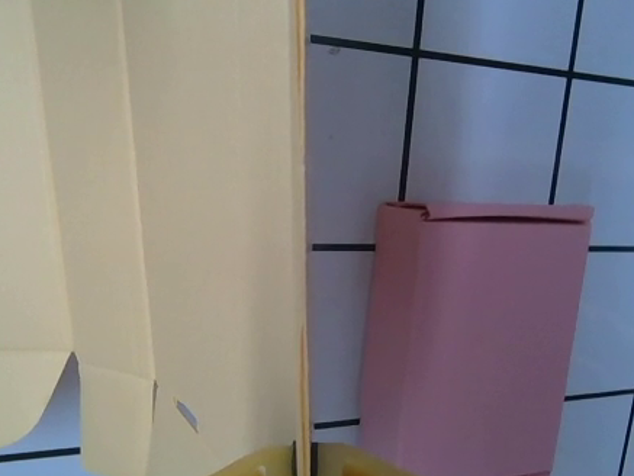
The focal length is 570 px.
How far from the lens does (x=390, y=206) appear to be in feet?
0.96

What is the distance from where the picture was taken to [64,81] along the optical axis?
7.71 inches

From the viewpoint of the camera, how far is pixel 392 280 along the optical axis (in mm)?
287

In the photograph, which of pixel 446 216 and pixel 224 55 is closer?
pixel 224 55

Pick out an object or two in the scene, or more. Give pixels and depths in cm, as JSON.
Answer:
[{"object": "pink folded box", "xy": [476, 350], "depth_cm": 28.8}, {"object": "sheet", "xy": [193, 190], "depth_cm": 14.2}]

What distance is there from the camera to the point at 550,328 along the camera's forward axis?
0.991 feet

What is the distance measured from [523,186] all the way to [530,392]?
0.12 metres

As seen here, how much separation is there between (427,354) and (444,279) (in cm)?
3.8

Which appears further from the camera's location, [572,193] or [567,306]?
[572,193]

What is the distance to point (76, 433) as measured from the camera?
0.26 m

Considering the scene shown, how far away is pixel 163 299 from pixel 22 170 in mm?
84

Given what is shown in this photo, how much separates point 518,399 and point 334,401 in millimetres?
98

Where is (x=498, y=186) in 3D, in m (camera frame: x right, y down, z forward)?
(0.101, -0.029, 0.327)

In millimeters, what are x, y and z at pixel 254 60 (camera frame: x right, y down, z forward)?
(-12, -33, 107)

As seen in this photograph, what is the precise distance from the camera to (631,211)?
367 millimetres

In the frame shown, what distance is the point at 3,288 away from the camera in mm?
212

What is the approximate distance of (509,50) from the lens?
0.32 m

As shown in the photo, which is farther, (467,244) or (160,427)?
(467,244)
